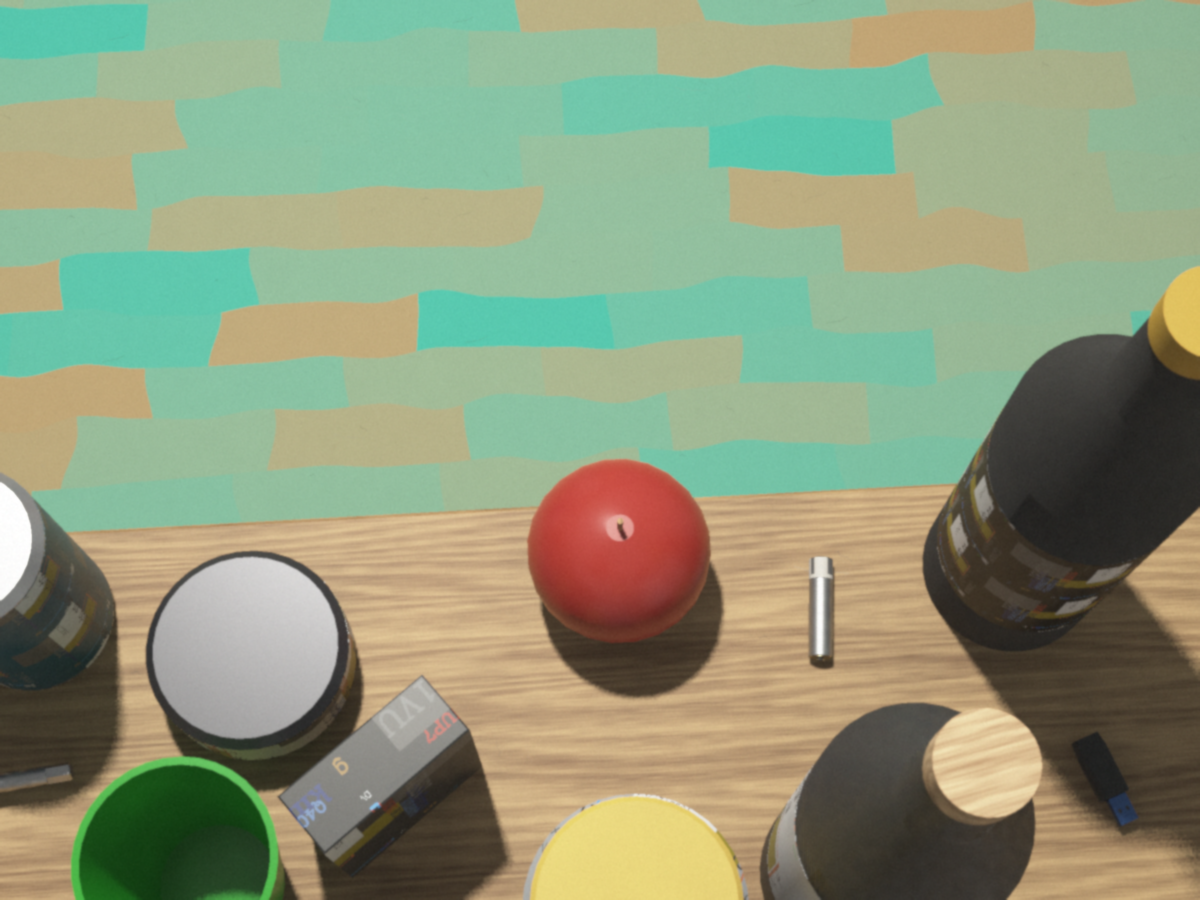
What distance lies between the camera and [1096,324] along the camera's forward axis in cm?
165.8

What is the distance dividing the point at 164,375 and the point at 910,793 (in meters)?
1.170

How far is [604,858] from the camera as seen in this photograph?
2.278ft

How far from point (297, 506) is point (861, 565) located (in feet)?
2.709

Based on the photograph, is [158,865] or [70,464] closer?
[158,865]

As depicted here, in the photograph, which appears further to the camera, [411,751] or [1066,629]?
[1066,629]

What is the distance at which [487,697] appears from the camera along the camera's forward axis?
84.6 centimetres

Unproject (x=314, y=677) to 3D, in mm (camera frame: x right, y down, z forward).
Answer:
(-118, 94, 813)

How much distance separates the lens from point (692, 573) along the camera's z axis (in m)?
0.807

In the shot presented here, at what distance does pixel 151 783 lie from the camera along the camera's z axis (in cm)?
75.6

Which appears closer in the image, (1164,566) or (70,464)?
(1164,566)

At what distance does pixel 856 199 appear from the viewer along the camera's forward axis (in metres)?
1.693

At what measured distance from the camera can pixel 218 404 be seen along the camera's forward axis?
163.4 centimetres

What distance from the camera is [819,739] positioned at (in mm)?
841

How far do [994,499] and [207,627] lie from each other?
1.081 ft

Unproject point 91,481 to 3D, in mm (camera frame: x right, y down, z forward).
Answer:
(-418, 26, 1613)

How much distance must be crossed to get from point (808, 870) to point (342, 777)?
0.612ft
